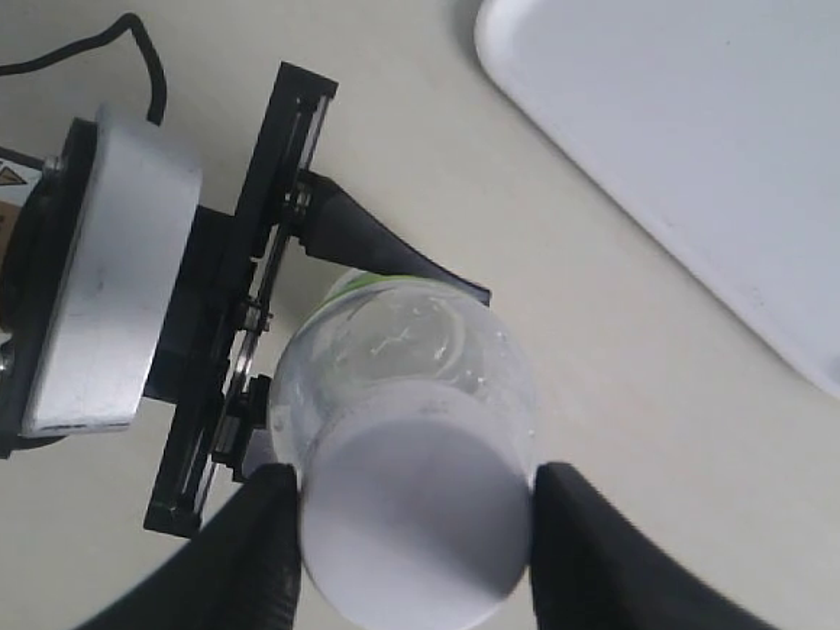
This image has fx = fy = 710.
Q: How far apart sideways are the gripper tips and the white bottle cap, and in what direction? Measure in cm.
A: Left by 0.3 cm
